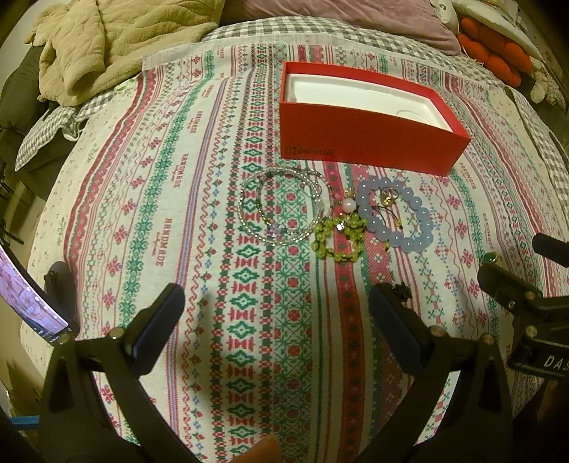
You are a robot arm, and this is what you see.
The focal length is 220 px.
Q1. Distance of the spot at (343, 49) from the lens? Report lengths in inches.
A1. 10.8 inches

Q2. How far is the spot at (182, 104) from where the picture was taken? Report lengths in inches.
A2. 9.6 inches

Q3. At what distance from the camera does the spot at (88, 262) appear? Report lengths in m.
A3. 0.155 metres

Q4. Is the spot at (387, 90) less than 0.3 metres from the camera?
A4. yes

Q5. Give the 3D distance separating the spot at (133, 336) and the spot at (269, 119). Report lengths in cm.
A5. 21.9 centimetres

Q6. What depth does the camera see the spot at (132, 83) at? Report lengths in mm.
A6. 298 millimetres

